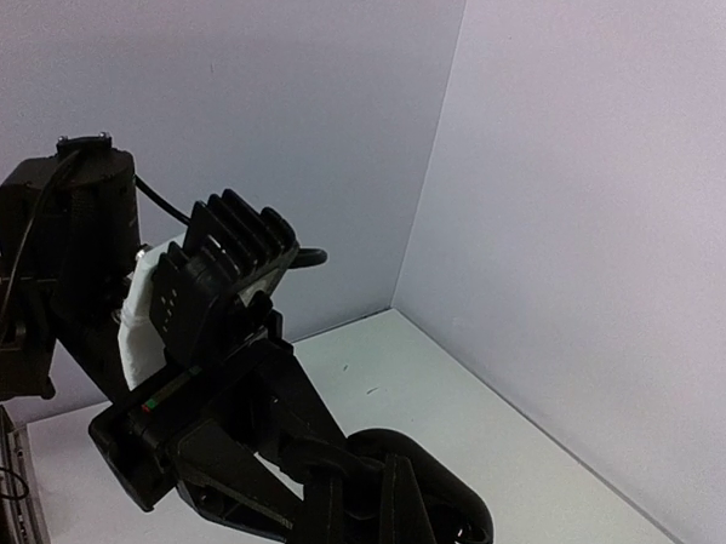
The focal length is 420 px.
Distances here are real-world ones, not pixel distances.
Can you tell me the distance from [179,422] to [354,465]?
0.247 feet

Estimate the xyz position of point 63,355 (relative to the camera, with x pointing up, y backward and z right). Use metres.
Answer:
(-0.110, -0.443, -0.393)

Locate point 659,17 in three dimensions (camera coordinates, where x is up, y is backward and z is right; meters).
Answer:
(0.324, -0.369, 0.382)

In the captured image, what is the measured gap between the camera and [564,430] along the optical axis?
615 millimetres

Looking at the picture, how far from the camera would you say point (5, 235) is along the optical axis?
145 mm

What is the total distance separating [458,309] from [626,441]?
0.38 meters

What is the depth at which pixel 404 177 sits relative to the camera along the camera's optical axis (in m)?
0.71

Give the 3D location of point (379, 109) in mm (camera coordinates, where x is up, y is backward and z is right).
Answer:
(245, -598, 26)

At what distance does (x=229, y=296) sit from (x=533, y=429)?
0.67 m

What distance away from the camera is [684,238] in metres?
0.43

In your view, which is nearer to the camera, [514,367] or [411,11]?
[411,11]

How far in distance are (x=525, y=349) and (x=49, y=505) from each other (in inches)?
28.87

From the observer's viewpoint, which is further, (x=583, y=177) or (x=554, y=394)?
(x=554, y=394)

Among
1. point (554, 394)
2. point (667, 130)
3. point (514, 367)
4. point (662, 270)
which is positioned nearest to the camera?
point (667, 130)

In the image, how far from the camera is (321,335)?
746 mm

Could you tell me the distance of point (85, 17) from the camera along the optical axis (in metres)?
0.29

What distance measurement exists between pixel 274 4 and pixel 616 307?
0.60 meters

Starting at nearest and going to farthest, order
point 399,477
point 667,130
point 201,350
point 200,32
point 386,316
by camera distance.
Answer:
point 399,477, point 201,350, point 200,32, point 667,130, point 386,316

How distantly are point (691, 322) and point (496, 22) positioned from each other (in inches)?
20.74

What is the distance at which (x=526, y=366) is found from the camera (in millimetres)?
658

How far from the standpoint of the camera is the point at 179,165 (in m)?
0.44

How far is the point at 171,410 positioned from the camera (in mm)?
138

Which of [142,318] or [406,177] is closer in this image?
[142,318]
